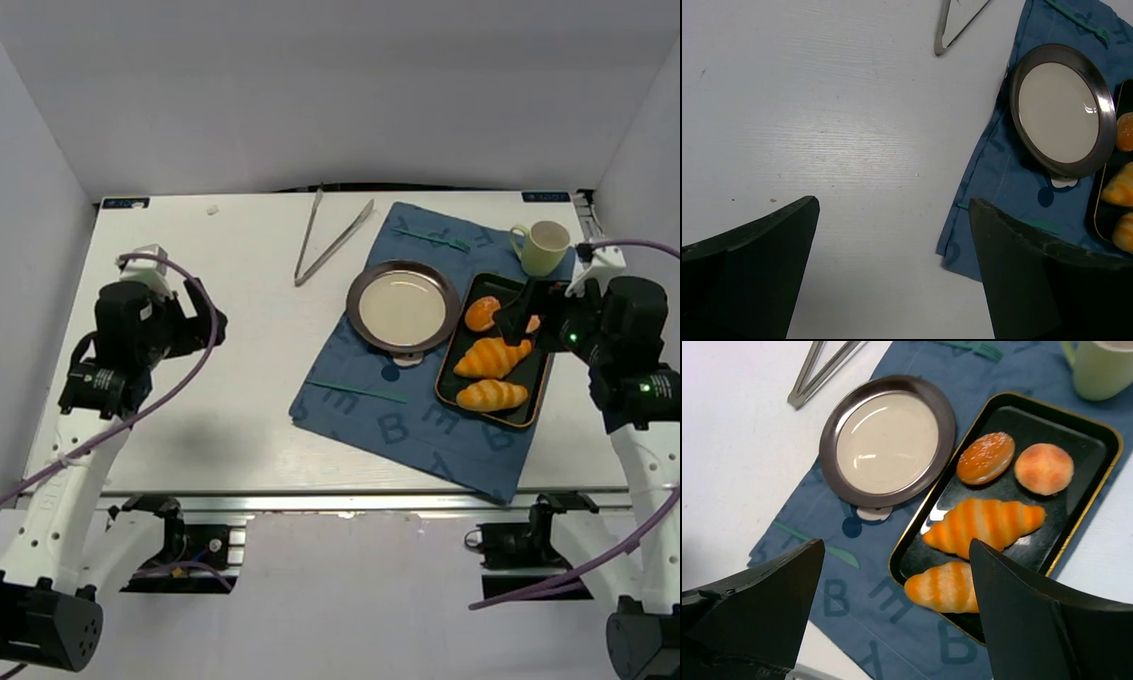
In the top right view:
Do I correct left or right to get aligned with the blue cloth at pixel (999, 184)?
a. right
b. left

a.

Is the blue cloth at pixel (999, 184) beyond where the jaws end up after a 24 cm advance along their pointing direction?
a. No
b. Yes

a.

